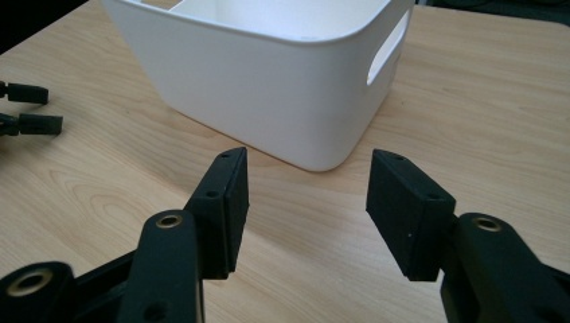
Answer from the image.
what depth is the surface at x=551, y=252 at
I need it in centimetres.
22.1
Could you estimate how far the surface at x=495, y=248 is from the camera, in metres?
0.060
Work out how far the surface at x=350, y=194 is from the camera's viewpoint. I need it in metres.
0.268
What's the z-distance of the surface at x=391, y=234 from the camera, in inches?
3.5
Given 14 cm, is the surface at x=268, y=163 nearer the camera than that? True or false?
false
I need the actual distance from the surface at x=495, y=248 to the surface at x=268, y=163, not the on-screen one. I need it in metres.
0.246
